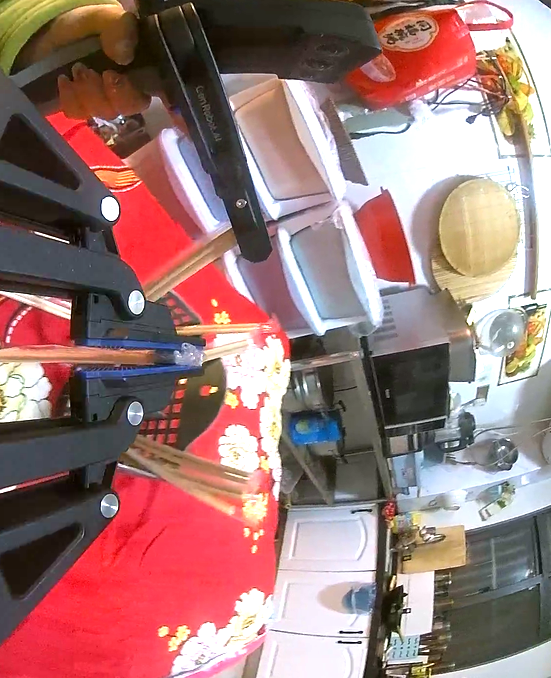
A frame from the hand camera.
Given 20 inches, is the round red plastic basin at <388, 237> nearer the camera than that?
No.

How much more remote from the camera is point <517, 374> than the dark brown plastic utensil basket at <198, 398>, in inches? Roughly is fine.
About 38 inches.

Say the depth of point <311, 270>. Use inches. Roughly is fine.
About 30 inches.

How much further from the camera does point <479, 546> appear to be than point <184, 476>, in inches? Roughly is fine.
About 48 inches.

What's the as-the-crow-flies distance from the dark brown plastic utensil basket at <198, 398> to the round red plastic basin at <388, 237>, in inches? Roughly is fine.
About 25 inches.

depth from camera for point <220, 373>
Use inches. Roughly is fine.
About 11 inches.

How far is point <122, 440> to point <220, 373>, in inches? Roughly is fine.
About 8 inches.

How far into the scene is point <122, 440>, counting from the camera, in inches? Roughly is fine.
About 3 inches.

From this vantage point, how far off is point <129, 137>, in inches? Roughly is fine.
About 29 inches.

